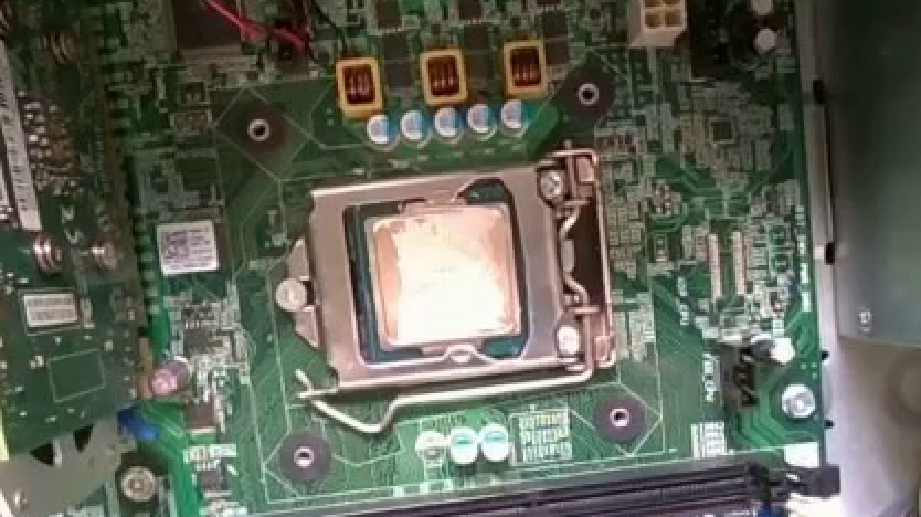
What's the minimum gripper opening that fits around the processor socket at <464, 275>? Just about 7.2 centimetres.
depth from camera for the motherboard at <358, 175> About 19.6 centimetres from the camera.
Let me know the depth of the processor socket at <464, 275>. Roughly 19.7 centimetres.
